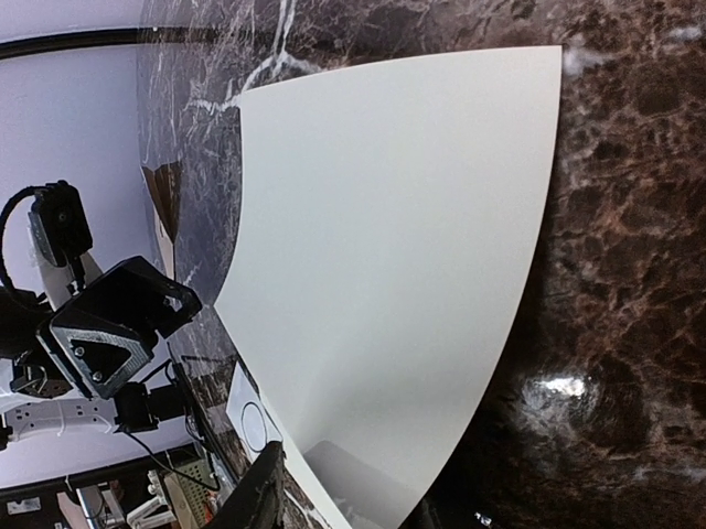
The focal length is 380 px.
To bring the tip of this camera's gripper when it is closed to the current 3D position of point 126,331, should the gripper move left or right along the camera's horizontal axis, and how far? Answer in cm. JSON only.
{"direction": "left", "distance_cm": 12.3}

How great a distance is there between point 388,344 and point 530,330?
0.038 meters

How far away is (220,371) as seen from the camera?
0.300 m

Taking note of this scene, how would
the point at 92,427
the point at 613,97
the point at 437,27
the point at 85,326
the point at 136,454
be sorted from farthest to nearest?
1. the point at 136,454
2. the point at 92,427
3. the point at 85,326
4. the point at 437,27
5. the point at 613,97

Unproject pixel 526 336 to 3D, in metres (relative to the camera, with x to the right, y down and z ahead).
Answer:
(0.033, 0.013, 0.061)

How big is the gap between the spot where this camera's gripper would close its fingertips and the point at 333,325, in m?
0.039

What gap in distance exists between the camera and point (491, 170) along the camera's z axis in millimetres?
61

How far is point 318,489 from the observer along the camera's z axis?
164mm

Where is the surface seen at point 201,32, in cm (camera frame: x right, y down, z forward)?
(-9.0, -14.9, 19.8)

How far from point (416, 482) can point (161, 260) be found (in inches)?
21.85

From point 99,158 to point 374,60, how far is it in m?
0.812

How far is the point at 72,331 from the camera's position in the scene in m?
0.187

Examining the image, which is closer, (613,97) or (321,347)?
(613,97)

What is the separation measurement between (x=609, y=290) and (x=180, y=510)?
1085 millimetres

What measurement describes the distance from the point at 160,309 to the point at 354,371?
0.664 feet

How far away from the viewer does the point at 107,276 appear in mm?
235

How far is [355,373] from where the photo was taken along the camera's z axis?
10.5cm

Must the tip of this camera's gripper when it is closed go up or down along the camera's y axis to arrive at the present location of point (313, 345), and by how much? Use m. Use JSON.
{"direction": "up", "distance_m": 0.024}

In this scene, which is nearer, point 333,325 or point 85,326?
point 333,325

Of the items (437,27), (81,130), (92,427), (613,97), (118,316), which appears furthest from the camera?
(81,130)

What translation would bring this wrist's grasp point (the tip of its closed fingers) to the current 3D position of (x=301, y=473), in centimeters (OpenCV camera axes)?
(-2.2, 5.7, 8.4)

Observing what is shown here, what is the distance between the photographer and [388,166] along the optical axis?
0.082m

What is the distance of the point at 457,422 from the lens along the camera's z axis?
0.076 m

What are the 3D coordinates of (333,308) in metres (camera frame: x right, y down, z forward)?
(-0.003, 0.013, 0.112)

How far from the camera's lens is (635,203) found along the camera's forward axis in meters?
0.041

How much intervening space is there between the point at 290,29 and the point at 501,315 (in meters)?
0.109
